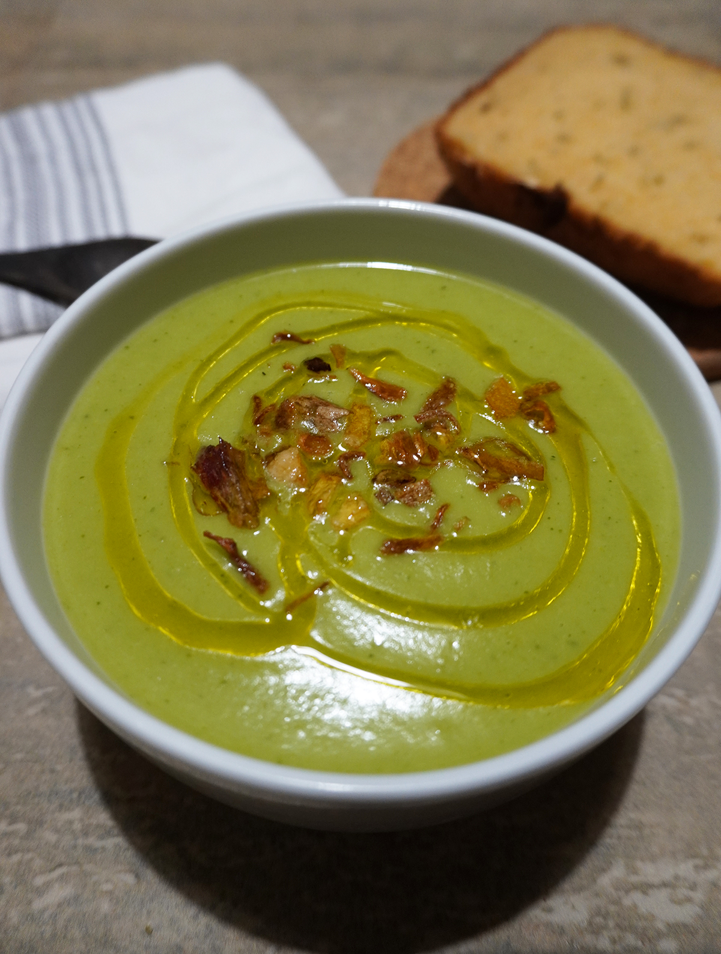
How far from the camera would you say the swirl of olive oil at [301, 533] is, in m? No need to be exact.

0.23 metres

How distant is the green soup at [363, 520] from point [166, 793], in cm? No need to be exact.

7 centimetres

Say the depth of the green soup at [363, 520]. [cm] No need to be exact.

23 centimetres

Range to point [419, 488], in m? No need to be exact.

0.24 metres

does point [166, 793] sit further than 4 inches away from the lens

yep

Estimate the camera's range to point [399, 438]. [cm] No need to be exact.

25 centimetres

